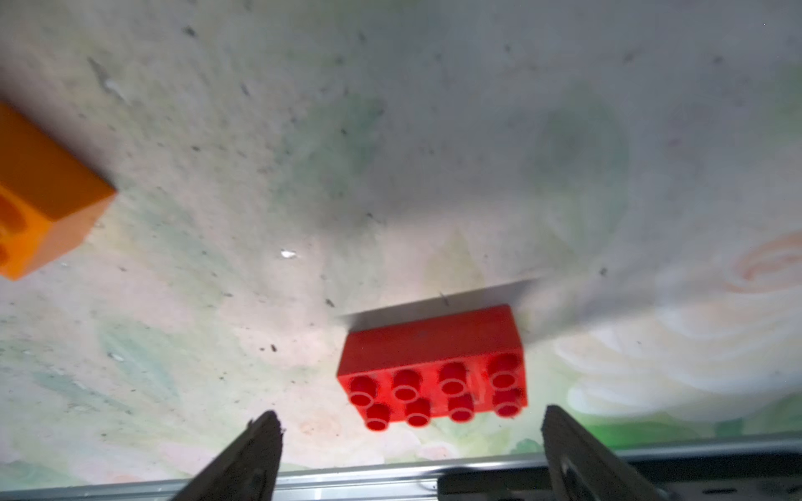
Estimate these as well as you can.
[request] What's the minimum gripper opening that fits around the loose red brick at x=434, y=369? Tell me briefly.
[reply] 0.035 meters wide.
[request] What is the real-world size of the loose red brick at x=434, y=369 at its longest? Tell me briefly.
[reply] Maybe 0.061 meters.
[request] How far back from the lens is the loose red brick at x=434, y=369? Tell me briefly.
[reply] Around 0.094 meters.
